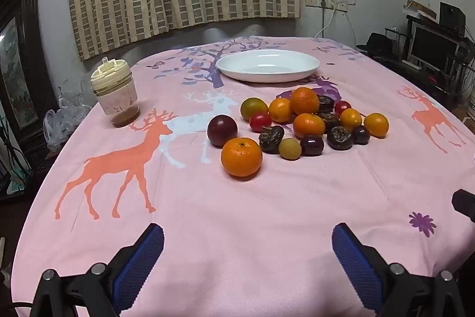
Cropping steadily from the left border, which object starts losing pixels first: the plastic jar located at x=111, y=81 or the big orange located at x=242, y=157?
the plastic jar
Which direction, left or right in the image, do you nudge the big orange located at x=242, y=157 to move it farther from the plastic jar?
right
